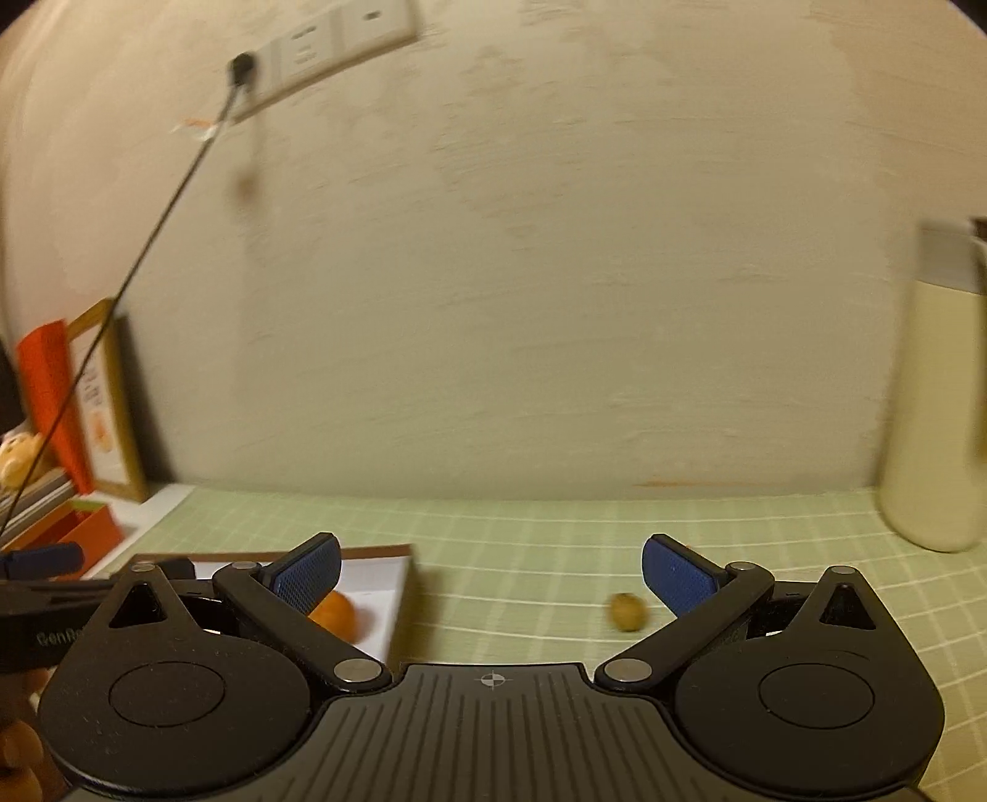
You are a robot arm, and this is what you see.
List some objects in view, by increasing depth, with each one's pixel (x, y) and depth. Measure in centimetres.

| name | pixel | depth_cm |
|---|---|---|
| small brown round fruit | [628, 612] | 27.0 |
| orange fruit | [336, 614] | 29.8 |
| white box | [380, 582] | 35.0 |
| wooden picture frame | [113, 458] | 61.2 |

